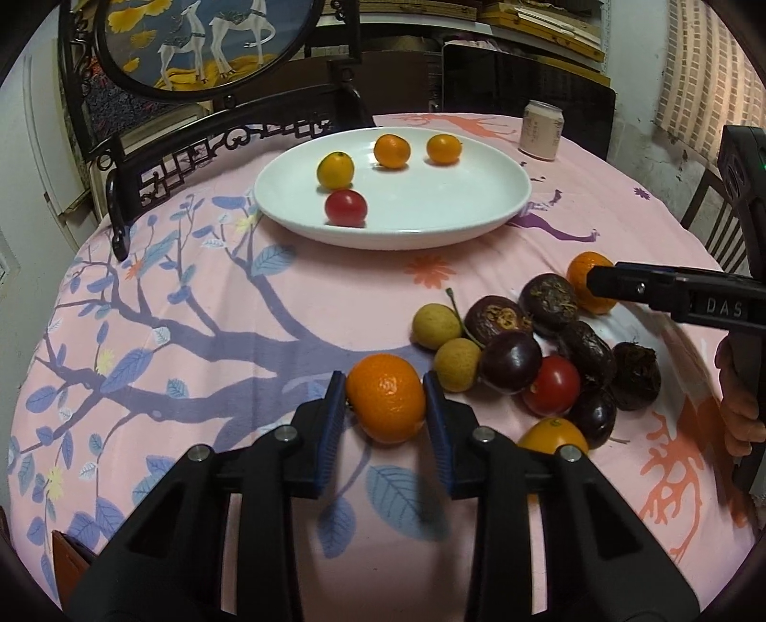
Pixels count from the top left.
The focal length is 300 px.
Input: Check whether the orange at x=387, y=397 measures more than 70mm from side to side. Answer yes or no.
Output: No
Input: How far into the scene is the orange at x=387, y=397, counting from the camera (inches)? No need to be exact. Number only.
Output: 4
